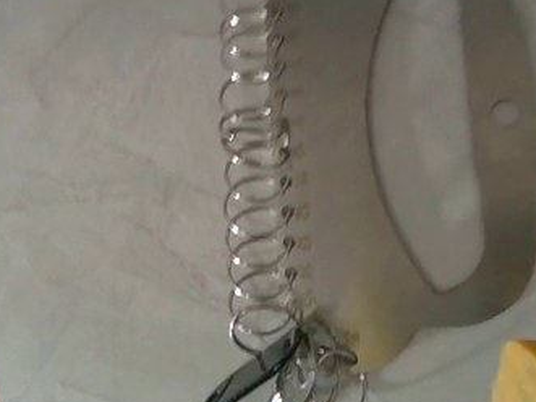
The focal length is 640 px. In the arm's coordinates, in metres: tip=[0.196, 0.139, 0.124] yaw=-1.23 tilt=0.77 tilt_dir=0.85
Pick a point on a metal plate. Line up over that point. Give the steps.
Metal plate: pixel (371, 289)
Going straight down, the gripper lands at: (403, 320)
Error right in the picture ≈ -0.009 m
Error up in the picture ≈ 0.010 m
Picture right, in the arm's axes = (cos(yaw), sin(yaw)) = (cos(-1.23), sin(-1.23)) = (0.334, -0.942)
Picture up, in the arm's axes = (-sin(yaw), cos(yaw)) = (0.942, 0.334)
Move = error right · picture right + error up · picture up = -0.009 · (0.334, -0.942) + 0.010 · (0.942, 0.334) = (0.006, 0.012) m
Target = tip + move = (0.196, 0.139) + (0.006, 0.012) = (0.202, 0.151) m
Distance to move = √(0.006² + 0.012²) = 0.013 m
Lined up already (within 0.02 m)? 0.013 < 0.02, so yes
